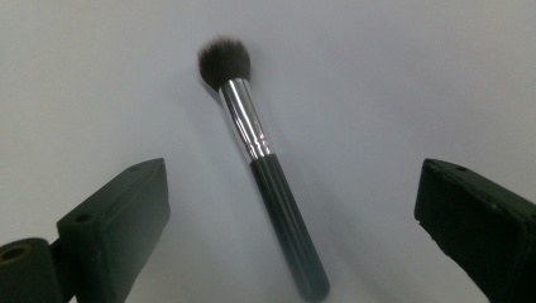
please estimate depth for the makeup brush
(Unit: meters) 0.16
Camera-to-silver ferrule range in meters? 0.16
